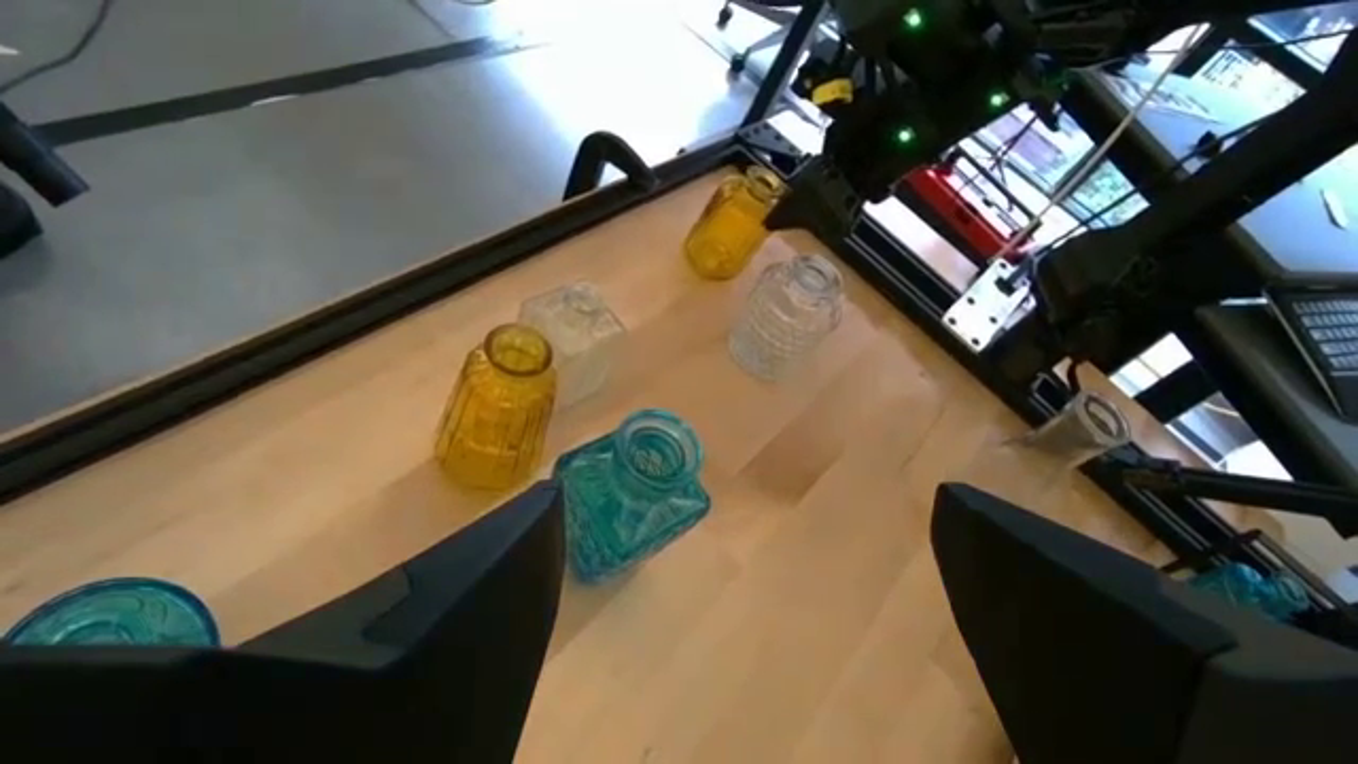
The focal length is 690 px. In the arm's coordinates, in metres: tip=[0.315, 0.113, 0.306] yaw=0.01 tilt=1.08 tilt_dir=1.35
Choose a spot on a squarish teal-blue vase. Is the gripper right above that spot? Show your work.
Squarish teal-blue vase: pixel (633, 493)
Where the gripper would land: below the image
Error right in the image ≈ 0.047 m
Error up in the image ≈ 0.129 m
Image right, in the arm's axes = (cos(yaw), sin(yaw)) = (cos(0.01), sin(0.01)) = (1.000, 0.010)
Image up, in the arm's axes = (-sin(yaw), cos(yaw)) = (-0.010, 1.000)
Move = error right × image right + error up × image up = 0.047 × (1.000, 0.010) + 0.129 × (-0.010, 1.000) = (0.046, 0.129) m
Target = tip + move = (0.315, 0.113) + (0.046, 0.129) = (0.361, 0.242) m
Distance to move = √(0.046² + 0.129²) = 0.137 m
Lined up (within 0.02 m)? 0.137 ≥ 0.02, so no
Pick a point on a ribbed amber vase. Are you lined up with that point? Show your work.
Ribbed amber vase: pixel (499, 404)
Where the gripper would land: below the image
Error right in the image ≈ -0.026 m
Error up in the image ≈ 0.179 m
Image right, in the arm's axes = (cos(yaw), sin(yaw)) = (cos(0.01), sin(0.01)) = (1.000, 0.010)
Image up, in the arm's axes = (-sin(yaw), cos(yaw)) = (-0.010, 1.000)
Move = error right × image right + error up × image up = -0.026 × (1.000, 0.010) + 0.179 × (-0.010, 1.000) = (-0.028, 0.179) m
Target = tip + move = (0.315, 0.113) + (-0.028, 0.179) = (0.287, 0.292) m
Distance to move = √((-0.028)² + 0.179²) = 0.181 m
Lined up (within 0.02 m)? 0.181 ≥ 0.02, so no
